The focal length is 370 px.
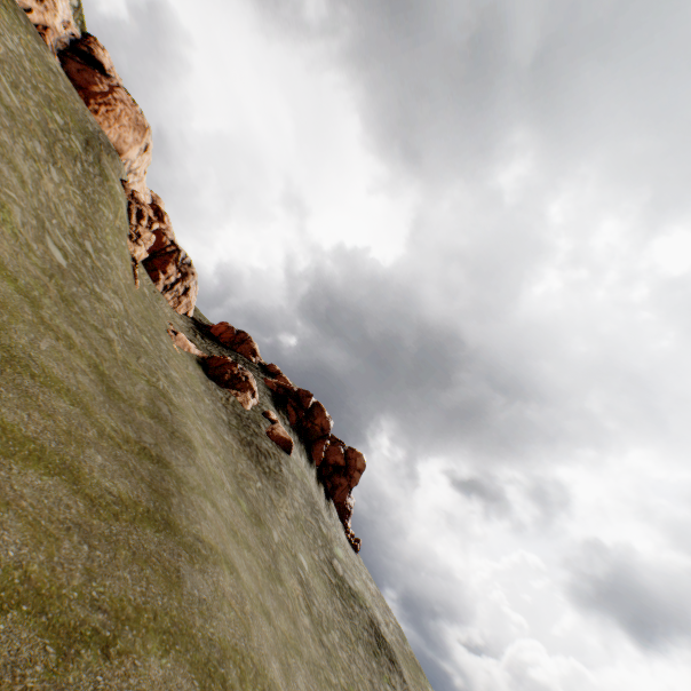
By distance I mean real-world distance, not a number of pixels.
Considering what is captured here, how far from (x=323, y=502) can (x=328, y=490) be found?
549cm

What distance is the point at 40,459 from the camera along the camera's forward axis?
7.69 metres

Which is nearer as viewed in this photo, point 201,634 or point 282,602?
point 201,634

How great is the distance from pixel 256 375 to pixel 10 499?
116 ft

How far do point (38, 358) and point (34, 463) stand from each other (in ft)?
13.1

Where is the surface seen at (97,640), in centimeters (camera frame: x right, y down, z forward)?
(-404, 479, 584)

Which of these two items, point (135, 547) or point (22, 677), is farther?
point (135, 547)

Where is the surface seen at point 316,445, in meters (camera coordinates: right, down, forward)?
(-3.47, 11.57, 41.92)

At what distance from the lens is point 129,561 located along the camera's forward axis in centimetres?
766

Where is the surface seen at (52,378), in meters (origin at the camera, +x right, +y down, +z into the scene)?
(-8.19, 0.92, 10.12)

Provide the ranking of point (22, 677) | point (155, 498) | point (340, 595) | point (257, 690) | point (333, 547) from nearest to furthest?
point (22, 677) < point (257, 690) < point (155, 498) < point (340, 595) < point (333, 547)

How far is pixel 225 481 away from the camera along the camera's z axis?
721 inches

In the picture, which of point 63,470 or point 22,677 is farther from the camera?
point 63,470

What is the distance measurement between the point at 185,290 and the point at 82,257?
23.4m

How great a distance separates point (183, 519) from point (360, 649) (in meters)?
17.4

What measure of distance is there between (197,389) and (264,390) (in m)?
13.2

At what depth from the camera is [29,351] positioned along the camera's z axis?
32.5 ft

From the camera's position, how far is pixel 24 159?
55.0ft

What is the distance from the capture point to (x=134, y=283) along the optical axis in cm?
2776

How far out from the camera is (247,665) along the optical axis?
8.69 m

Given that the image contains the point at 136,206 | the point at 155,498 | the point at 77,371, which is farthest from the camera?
the point at 136,206

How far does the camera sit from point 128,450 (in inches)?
441

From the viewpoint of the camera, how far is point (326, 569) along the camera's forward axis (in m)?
24.6
